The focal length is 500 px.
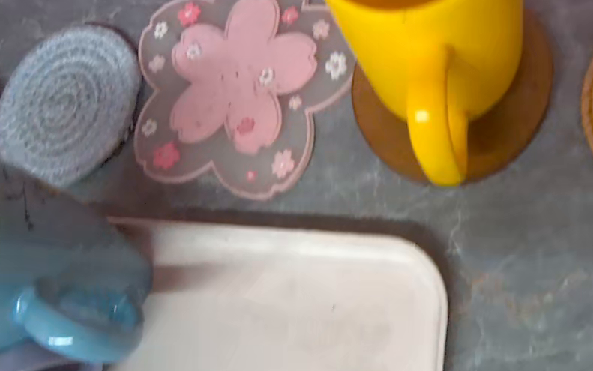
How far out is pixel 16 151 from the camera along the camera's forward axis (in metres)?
0.394

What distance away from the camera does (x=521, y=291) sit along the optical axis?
23.2 cm

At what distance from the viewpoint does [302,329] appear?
0.273 m

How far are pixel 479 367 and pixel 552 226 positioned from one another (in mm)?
77

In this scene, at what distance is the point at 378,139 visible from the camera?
0.279 metres

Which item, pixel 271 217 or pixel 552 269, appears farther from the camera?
pixel 271 217

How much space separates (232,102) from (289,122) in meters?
0.042

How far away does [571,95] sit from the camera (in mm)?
250

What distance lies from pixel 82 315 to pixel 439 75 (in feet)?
0.562

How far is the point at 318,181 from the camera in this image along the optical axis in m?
0.300

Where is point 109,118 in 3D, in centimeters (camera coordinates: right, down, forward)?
(-11.2, -3.6, 36.9)

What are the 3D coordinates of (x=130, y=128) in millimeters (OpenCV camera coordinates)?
(-99, -31, 367)

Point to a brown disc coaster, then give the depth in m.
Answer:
(530, 83), 0.251 m

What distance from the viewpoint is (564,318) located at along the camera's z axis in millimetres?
219

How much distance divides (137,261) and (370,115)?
5.95 inches

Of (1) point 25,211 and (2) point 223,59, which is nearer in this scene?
(1) point 25,211

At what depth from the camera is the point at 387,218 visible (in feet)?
0.903

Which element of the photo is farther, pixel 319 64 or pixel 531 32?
pixel 319 64
